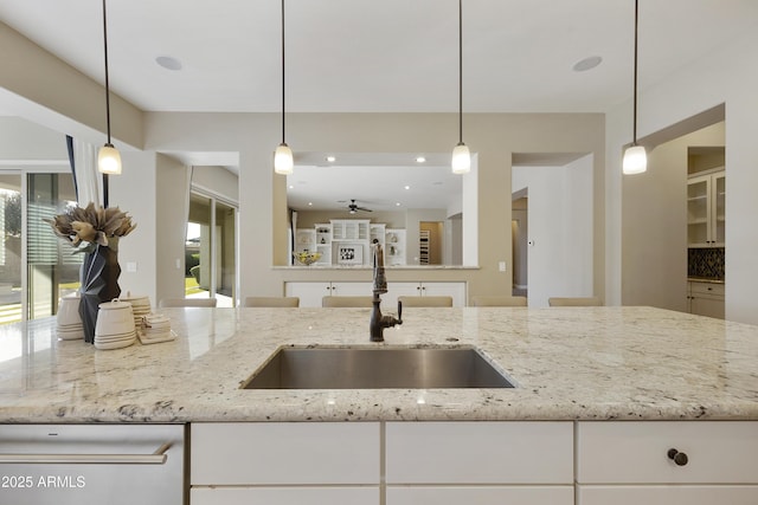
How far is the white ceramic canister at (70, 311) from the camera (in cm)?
119.8
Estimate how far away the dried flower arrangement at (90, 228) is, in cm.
114.9
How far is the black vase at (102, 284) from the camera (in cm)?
116.3
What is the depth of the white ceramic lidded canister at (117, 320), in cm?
110.3
